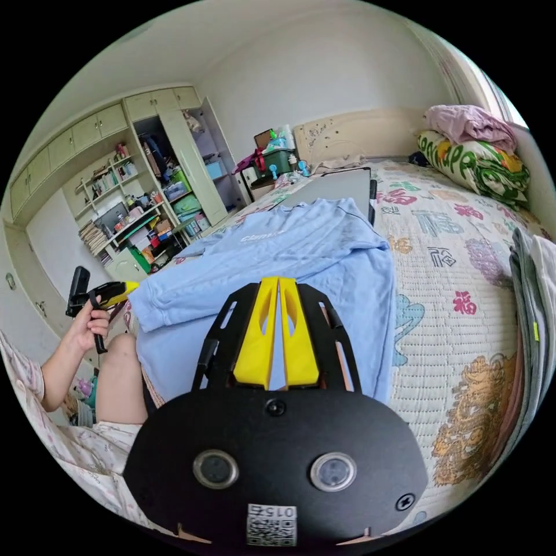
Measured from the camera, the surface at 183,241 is 487.8 centimeters away.
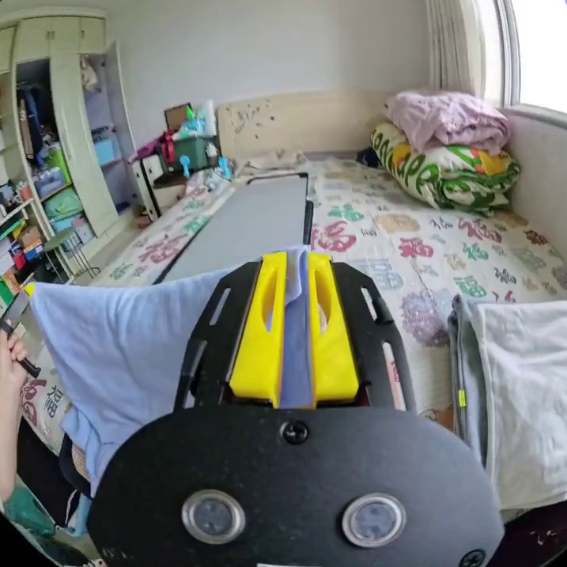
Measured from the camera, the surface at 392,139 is 241.8 centimeters away.
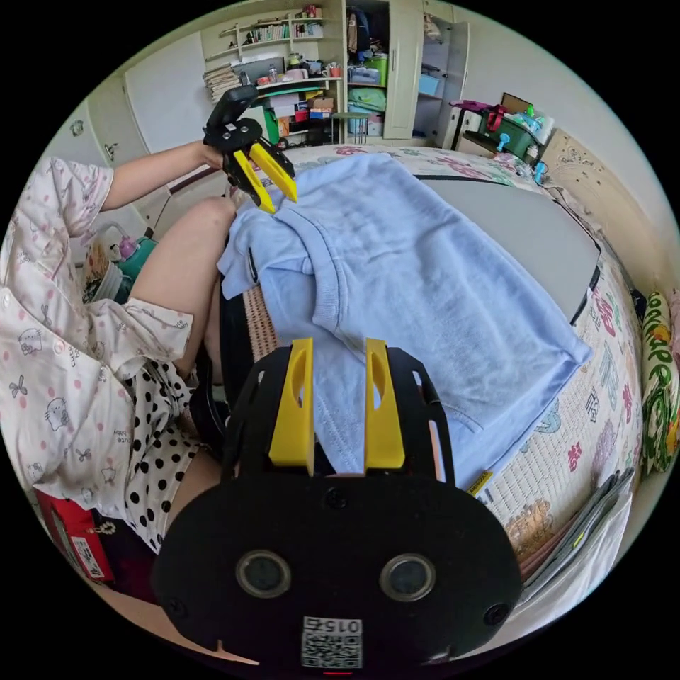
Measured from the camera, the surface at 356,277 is 54.9 centimeters away.
